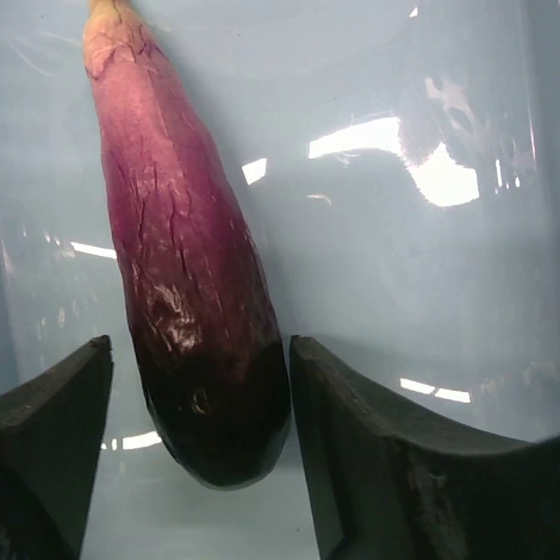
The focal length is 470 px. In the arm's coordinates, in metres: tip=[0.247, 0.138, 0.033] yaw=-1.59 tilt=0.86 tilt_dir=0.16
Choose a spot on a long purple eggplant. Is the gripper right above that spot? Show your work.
Long purple eggplant: pixel (203, 328)
Going straight down, the gripper lands at: (203, 350)
Error right in the picture ~ 0.007 m
Error up in the picture ~ 0.010 m
Picture right, in the arm's axes = (cos(yaw), sin(yaw)) = (cos(-1.59), sin(-1.59)) = (-0.019, -1.000)
Picture up, in the arm's axes = (-sin(yaw), cos(yaw)) = (1.000, -0.019)
Move = error right * picture right + error up * picture up = 0.007 * (-0.019, -1.000) + 0.010 * (1.000, -0.019) = (0.010, -0.007) m
Goal = tip + move = (0.247, 0.138) + (0.010, -0.007) = (0.257, 0.131) m
Distance to move = sqrt(0.010**2 + (-0.007)**2) = 0.012 m
Lined up (within 0.02 m)? 0.012 < 0.02, so yes
